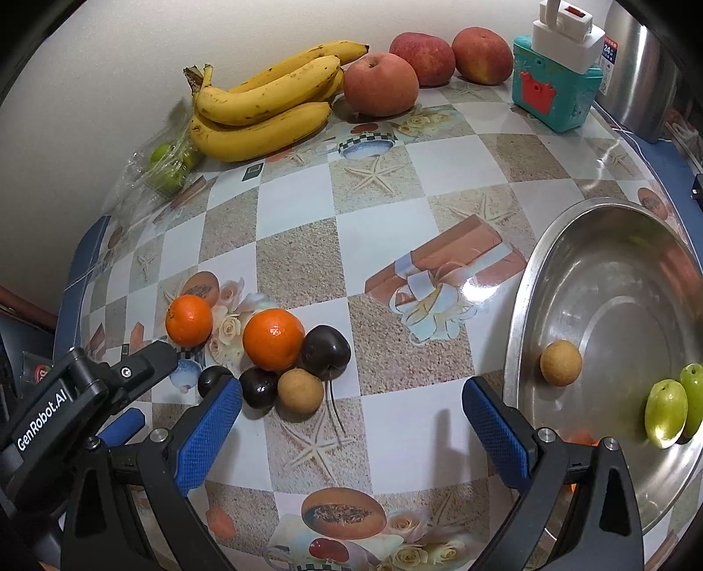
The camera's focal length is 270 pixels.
When you look at this photo, can you tell me which of the two, the spot at pixel (x=541, y=265) or the spot at pixel (x=497, y=226), is positioned farther away from the camera that took it? Answer in JSON.
Answer: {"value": "spot at pixel (x=497, y=226)"}
Find which of the spot at pixel (x=389, y=400) and the spot at pixel (x=344, y=119) lies farther from the camera. Answer in JSON.
Answer: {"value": "spot at pixel (x=344, y=119)"}
distance the spot at pixel (x=451, y=225) and the spot at pixel (x=389, y=400)
[inches] Answer in JSON.
Answer: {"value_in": 4.6}
Is the spot at pixel (x=370, y=429) more remote from the camera than the spot at pixel (x=451, y=225)? Answer in JSON.
Answer: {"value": false}
What's the range from the camera to the spot at pixel (x=449, y=345)? [inches] Answer in JSON.
Answer: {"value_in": 5.6}
How distant is the spot at pixel (x=541, y=265) from the spot at pixel (x=497, y=226)? [inches] Answer in JSON.
Answer: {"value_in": 2.1}
How far off is the spot at pixel (x=449, y=345) from the spot at pixel (x=370, y=429)? [inches] Answer in JSON.
Answer: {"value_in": 2.6}
